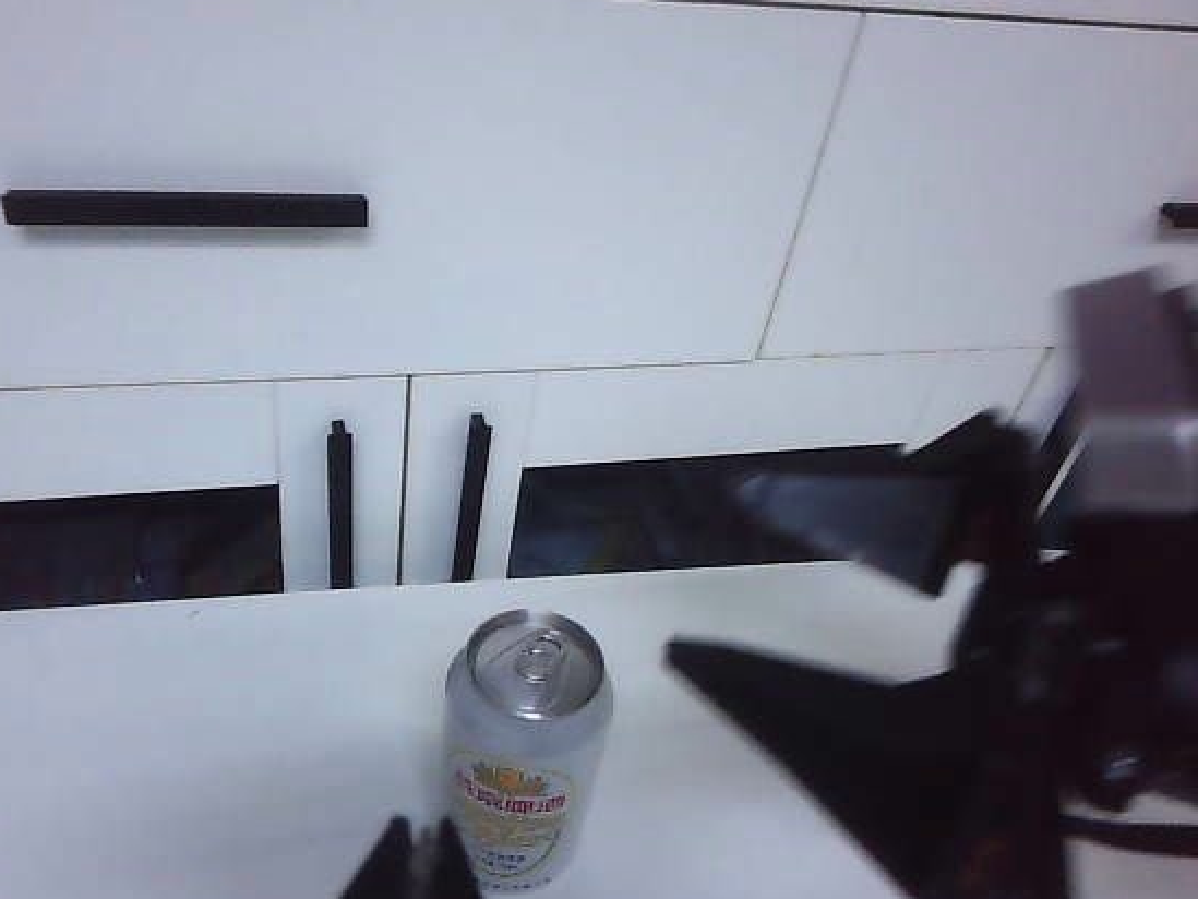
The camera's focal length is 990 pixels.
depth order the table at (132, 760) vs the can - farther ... the table
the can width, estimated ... 61 mm
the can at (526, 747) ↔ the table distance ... 207 mm
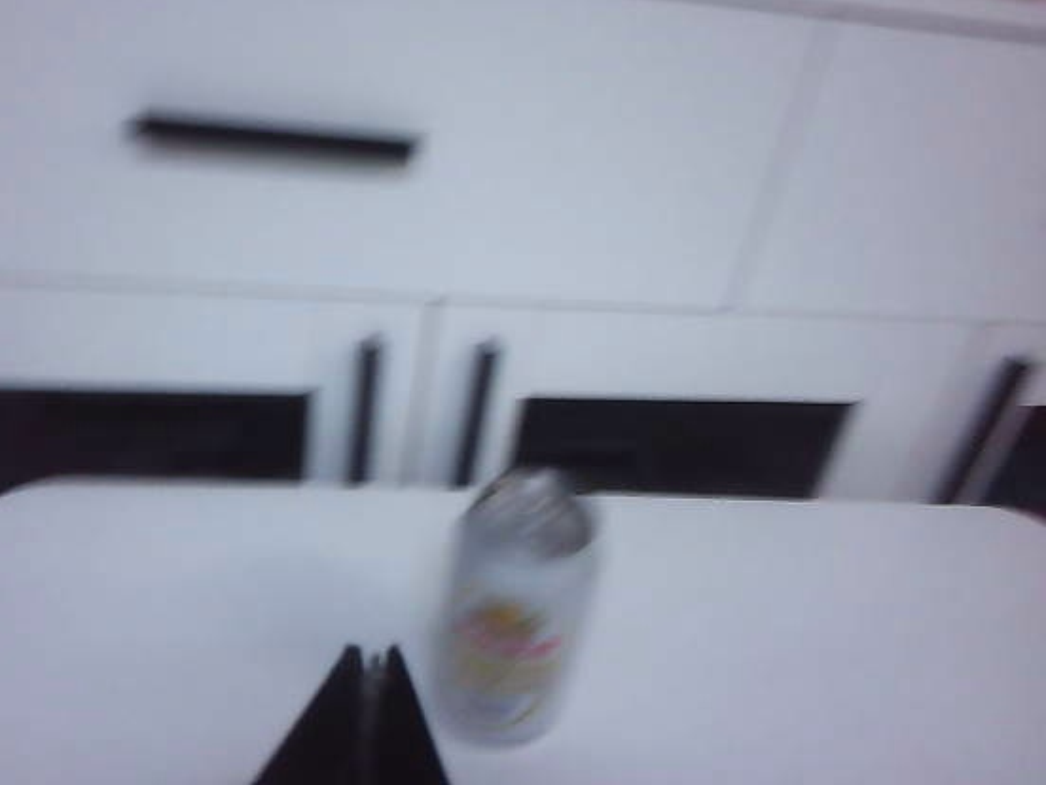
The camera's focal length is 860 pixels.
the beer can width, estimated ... 60 mm
